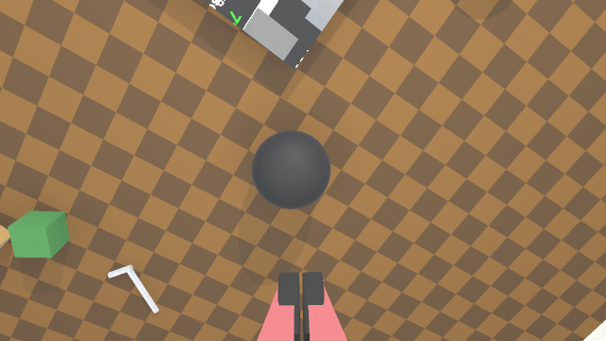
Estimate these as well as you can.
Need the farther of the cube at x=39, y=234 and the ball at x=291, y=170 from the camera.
the cube

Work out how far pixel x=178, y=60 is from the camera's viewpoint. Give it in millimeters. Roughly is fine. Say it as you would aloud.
two hundred fifty-one millimetres

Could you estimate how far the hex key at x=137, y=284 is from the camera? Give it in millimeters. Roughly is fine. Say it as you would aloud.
three hundred eight millimetres

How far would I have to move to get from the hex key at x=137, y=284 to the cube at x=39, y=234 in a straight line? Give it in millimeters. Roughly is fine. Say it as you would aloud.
eighty-six millimetres

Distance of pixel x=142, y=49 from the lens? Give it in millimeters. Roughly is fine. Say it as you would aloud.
two hundred forty-seven millimetres

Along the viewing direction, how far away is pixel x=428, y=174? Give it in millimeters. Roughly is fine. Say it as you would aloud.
two hundred ninety-seven millimetres

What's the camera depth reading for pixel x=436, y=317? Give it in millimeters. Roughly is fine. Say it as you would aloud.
three hundred fifty-two millimetres

